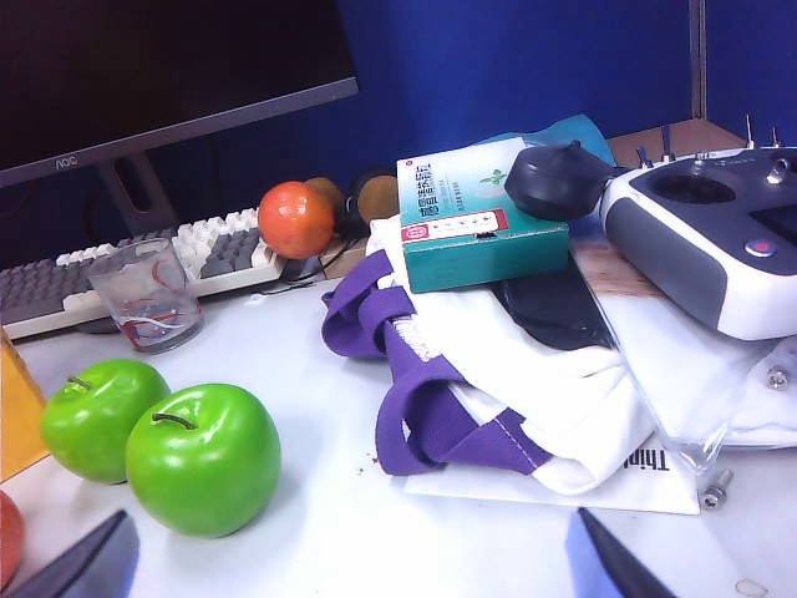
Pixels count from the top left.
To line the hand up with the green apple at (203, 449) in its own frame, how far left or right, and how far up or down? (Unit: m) left: 0.098 m / down: 0.137 m
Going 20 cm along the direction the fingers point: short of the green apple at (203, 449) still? no
